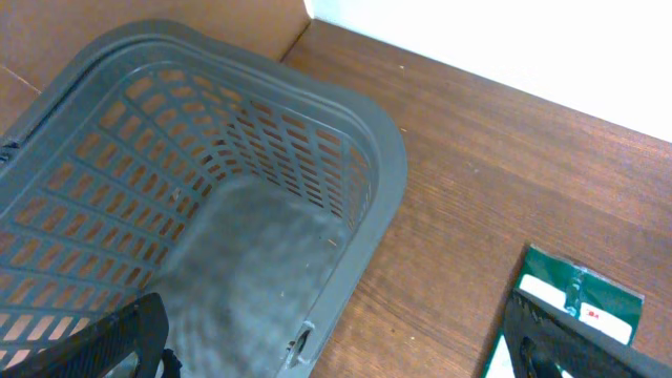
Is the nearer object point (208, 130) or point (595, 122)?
point (208, 130)

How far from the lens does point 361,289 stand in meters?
0.472

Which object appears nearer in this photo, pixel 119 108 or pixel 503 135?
pixel 119 108

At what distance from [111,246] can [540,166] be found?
587 millimetres

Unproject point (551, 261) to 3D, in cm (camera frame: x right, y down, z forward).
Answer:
(28.8, 9.6, 45.3)

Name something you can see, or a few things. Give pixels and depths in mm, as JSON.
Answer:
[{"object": "grey slatted basket", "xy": [379, 158], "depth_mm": 221}]

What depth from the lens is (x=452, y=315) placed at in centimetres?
44.8

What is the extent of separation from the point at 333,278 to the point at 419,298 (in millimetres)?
305

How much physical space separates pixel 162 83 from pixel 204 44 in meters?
0.083

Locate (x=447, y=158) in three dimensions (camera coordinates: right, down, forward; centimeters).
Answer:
(17.3, -5.0, 53.2)

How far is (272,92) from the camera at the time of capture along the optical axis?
27.0 centimetres

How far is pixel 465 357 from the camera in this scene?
428mm

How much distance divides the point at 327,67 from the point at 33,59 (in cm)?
42.3

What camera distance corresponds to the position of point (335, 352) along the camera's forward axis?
1.466 ft

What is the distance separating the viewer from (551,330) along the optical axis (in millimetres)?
75

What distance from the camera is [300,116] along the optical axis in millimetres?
275

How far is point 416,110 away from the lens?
0.570 metres
